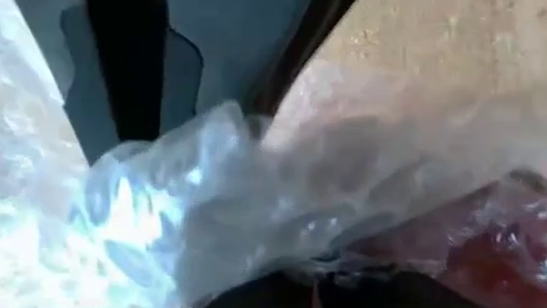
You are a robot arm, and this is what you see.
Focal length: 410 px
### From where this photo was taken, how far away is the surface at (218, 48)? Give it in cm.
6.1 cm.

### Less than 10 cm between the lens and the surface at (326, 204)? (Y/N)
Y.

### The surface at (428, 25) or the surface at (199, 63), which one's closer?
The surface at (199, 63).

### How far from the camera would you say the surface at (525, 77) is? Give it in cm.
17.3 cm.

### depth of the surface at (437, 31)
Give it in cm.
18.5 cm.

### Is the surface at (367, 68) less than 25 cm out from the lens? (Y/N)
Y.

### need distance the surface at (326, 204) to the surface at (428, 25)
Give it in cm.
14.3 cm.

